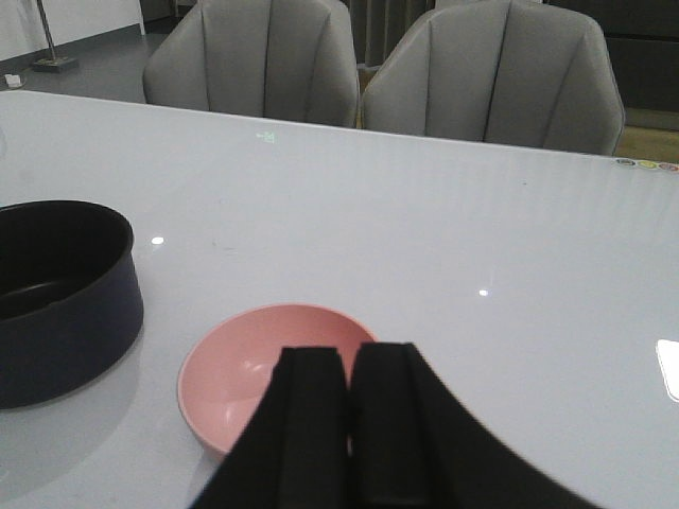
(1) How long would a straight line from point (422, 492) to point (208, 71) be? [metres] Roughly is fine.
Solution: ~1.16 metres
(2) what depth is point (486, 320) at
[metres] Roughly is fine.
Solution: ~0.46 metres
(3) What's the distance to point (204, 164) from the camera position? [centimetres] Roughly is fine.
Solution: ~74 centimetres
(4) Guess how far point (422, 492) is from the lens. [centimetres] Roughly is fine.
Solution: ~8 centimetres
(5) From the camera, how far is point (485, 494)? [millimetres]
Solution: ~68 millimetres
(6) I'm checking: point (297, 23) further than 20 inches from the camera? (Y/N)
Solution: Y
